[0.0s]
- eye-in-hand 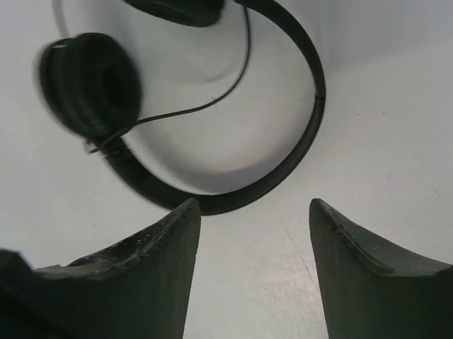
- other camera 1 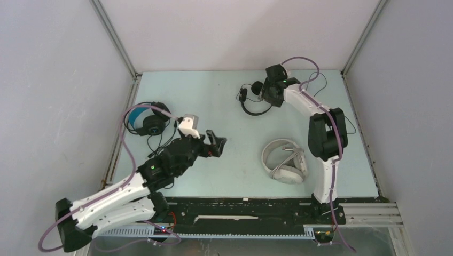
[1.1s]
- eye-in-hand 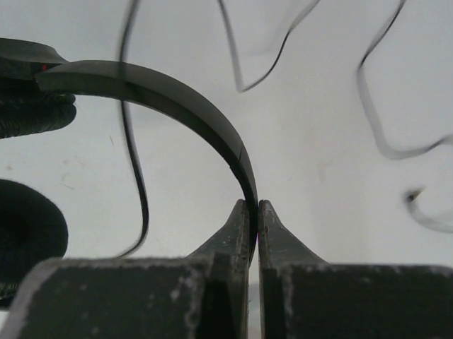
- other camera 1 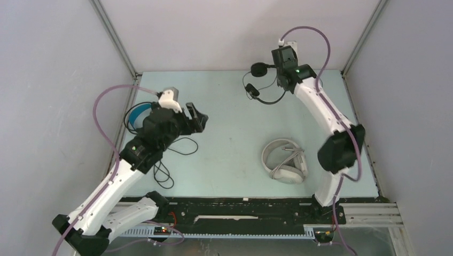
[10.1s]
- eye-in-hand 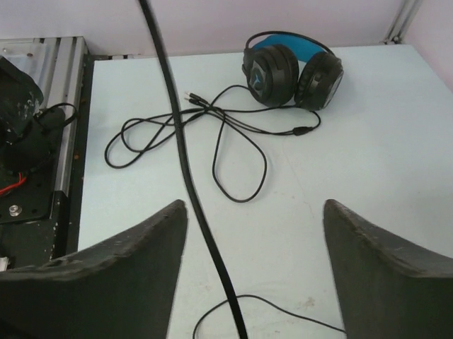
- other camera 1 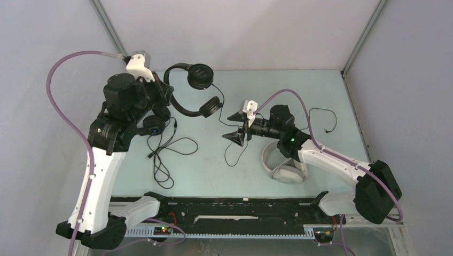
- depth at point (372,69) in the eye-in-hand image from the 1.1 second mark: 36.1 centimeters
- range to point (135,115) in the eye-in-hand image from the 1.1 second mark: 34.2 centimeters
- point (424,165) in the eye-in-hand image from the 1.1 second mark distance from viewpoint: 37.3 centimeters
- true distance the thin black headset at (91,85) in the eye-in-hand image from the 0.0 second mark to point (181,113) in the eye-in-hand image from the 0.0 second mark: 6.6 centimeters
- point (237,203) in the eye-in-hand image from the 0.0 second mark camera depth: 22.7 centimeters
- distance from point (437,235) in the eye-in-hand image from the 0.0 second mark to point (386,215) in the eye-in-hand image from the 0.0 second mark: 3.6 centimeters
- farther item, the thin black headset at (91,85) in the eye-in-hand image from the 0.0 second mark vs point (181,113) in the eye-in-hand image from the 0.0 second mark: Point (181,113) in the eye-in-hand image from the 0.0 second mark
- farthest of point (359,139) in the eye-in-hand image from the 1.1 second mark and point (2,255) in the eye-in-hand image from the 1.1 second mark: Point (359,139) in the eye-in-hand image from the 1.1 second mark
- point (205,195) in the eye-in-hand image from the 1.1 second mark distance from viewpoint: 35.3 centimeters
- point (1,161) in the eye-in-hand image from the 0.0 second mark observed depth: 32.3 centimeters
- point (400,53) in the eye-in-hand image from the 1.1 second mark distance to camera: 36.3 centimeters
